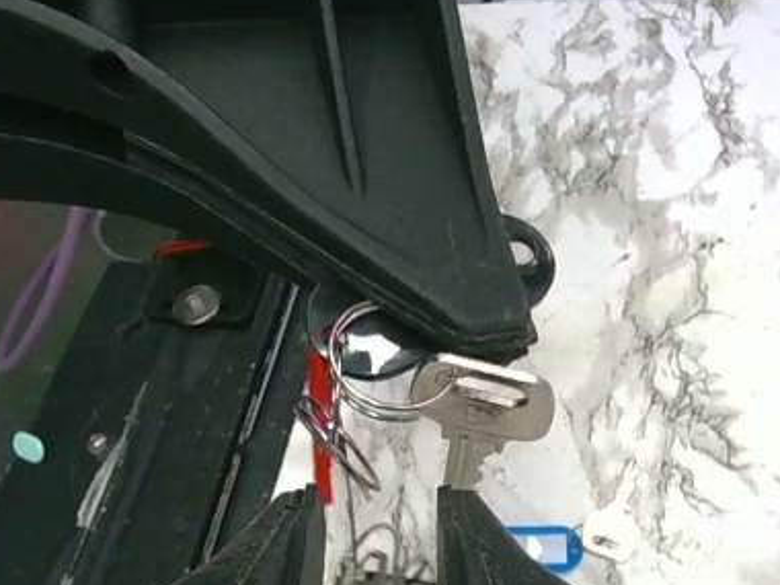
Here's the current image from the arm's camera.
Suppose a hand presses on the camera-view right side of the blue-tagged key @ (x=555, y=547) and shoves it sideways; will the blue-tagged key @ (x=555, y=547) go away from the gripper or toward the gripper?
Toward the gripper

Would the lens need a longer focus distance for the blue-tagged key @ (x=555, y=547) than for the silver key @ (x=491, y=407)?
Yes

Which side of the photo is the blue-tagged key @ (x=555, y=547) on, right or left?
Right

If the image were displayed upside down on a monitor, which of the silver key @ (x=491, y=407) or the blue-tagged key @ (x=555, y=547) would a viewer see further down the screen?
The silver key

